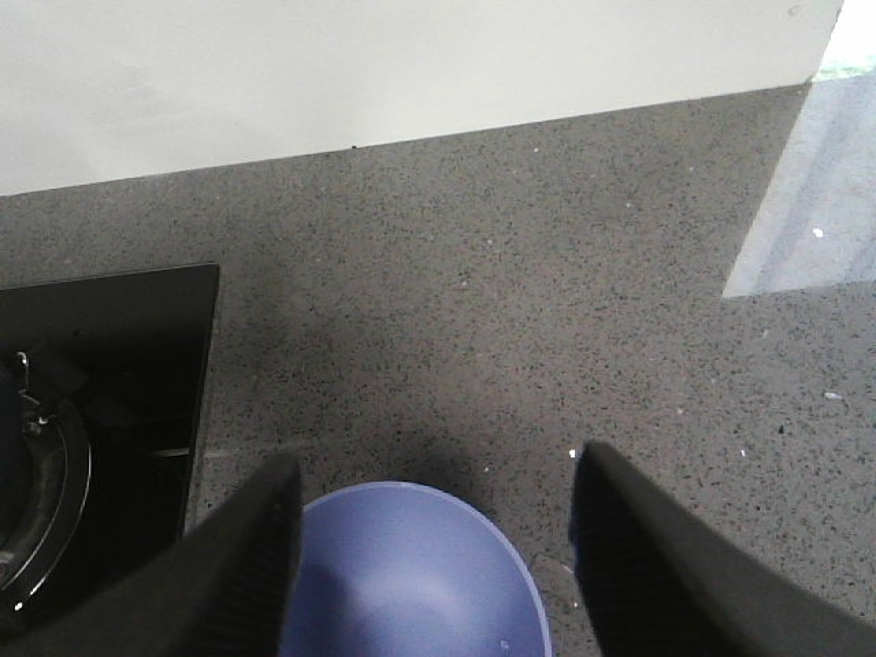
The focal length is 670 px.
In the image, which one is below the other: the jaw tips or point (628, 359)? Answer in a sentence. The jaw tips appear below point (628, 359) in the image.
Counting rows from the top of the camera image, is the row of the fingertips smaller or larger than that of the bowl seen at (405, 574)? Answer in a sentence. The row number is smaller for the fingertips.
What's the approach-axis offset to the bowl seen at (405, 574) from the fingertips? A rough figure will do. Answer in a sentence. Looking down the gripper's axis, the fingertips are behind the bowl seen at (405, 574) by 19cm.
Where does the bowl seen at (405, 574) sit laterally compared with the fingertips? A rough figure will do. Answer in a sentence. The side offset from the fingertips to the bowl seen at (405, 574) works out to 2cm left.
